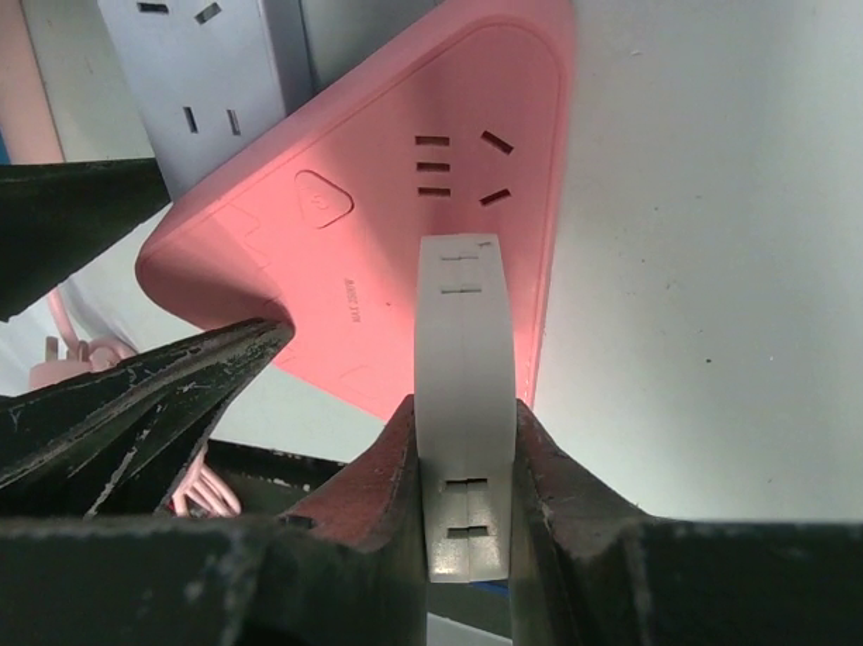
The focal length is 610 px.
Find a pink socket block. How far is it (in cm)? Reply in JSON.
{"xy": [416, 155], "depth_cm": 13.5}
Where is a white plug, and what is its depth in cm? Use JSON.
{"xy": [211, 55], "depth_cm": 15.2}
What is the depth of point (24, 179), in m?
0.163
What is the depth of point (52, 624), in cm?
3.1
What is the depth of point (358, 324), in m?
0.172
